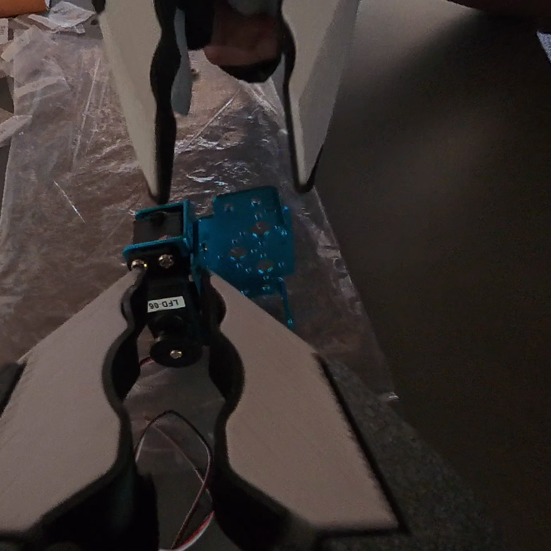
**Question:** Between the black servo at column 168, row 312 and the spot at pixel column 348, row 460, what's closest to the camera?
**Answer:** Should be the spot at pixel column 348, row 460.

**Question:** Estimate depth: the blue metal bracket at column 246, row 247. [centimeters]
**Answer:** The depth is 17.6 centimeters.

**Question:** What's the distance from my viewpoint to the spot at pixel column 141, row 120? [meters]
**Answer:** Roughly 0.141 meters.

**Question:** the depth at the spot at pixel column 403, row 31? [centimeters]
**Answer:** Its depth is about 35.3 centimeters.

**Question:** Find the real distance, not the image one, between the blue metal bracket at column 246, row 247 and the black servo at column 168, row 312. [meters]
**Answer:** Somewhere around 0.043 meters.

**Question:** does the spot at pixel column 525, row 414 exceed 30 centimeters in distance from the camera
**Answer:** nope

